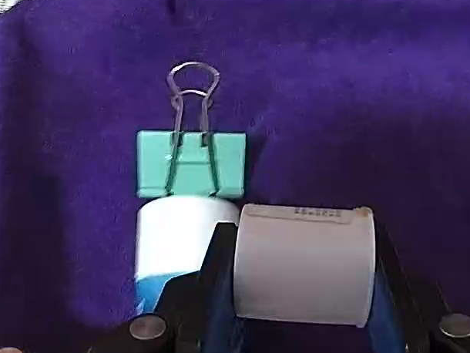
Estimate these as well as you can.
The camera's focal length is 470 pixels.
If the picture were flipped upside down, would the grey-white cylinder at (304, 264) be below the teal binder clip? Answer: no
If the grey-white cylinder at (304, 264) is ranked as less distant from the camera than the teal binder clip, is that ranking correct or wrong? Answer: correct
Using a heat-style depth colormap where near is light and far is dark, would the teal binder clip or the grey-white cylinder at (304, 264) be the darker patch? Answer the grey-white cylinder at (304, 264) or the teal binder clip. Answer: the teal binder clip
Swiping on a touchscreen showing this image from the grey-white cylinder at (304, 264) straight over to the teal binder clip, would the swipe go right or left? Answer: left
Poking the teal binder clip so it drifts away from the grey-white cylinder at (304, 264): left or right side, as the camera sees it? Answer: right
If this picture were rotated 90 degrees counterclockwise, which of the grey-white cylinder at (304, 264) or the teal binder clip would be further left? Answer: the teal binder clip
